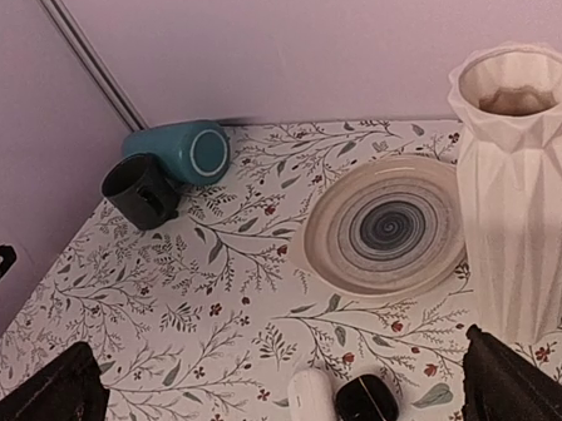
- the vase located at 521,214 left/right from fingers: 12 centimeters to the right
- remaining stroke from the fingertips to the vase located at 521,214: 10 centimeters
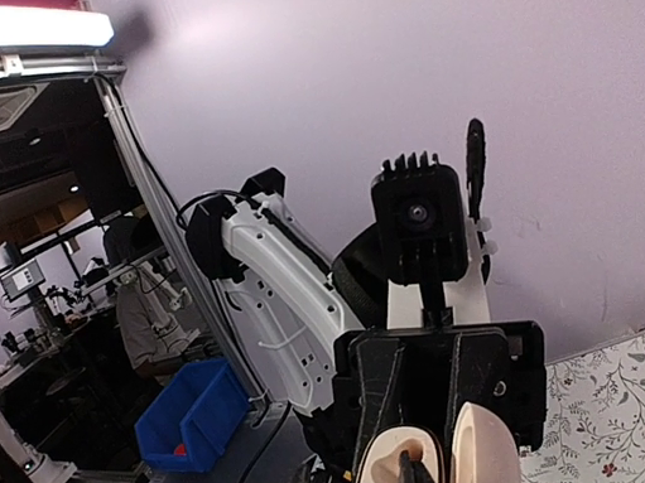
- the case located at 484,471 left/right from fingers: 3 centimeters to the right
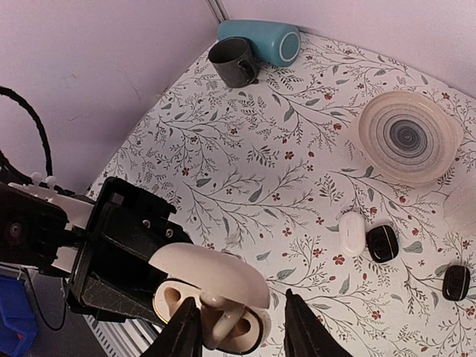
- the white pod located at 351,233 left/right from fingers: 16 centimeters to the right
